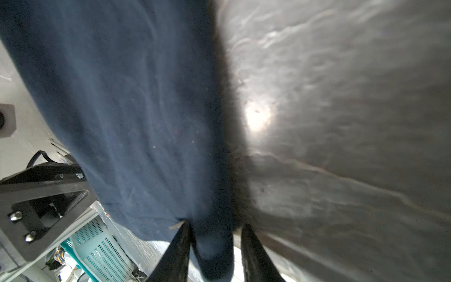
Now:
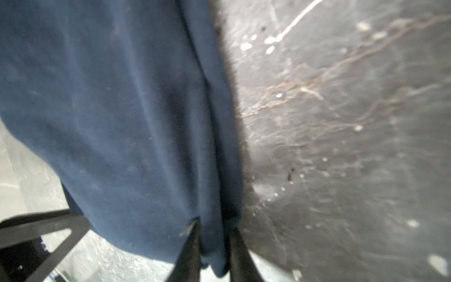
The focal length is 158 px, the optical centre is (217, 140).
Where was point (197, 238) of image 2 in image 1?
on the gripper
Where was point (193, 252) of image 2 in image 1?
on the gripper
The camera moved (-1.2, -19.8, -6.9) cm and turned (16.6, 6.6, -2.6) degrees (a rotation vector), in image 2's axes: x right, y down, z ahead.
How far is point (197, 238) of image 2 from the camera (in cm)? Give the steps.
Same point in image 1: it moves with the camera, so can't triangulate
Estimated depth ≈ 7.4 cm
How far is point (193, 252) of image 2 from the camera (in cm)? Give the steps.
Same point in image 1: it moves with the camera, so can't triangulate
Estimated depth ≈ 6.8 cm
